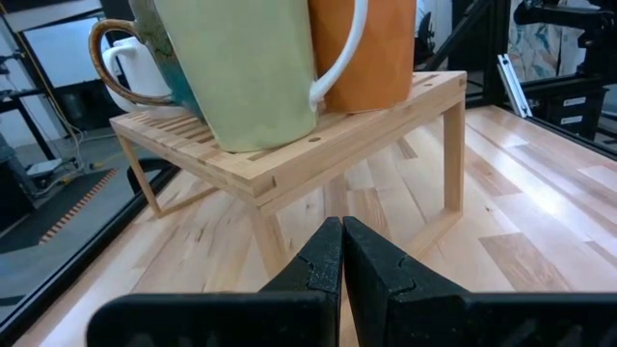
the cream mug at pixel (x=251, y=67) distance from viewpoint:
16.5 centimeters
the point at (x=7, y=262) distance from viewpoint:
230.6 centimeters
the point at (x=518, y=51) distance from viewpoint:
364.1 centimeters
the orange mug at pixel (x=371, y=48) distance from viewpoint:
21.4 centimeters
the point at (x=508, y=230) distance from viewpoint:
34.1 centimeters
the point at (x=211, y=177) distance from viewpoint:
19.1 centimeters
